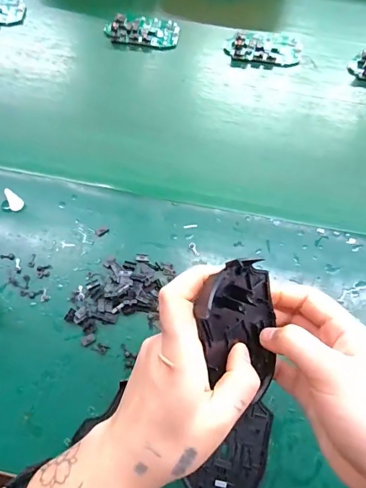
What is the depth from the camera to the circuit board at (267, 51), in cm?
47.6
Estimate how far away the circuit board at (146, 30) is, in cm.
48.4
